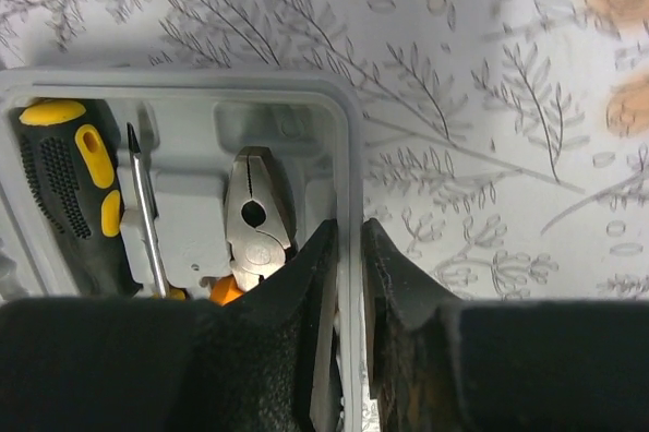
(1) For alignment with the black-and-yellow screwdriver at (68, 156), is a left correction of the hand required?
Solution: Yep.
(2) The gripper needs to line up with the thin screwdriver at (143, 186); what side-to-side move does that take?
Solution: 7.3 cm left.
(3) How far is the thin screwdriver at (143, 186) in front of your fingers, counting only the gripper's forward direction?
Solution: ~1.2 cm.
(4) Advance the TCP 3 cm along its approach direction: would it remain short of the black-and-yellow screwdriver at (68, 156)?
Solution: Nope.
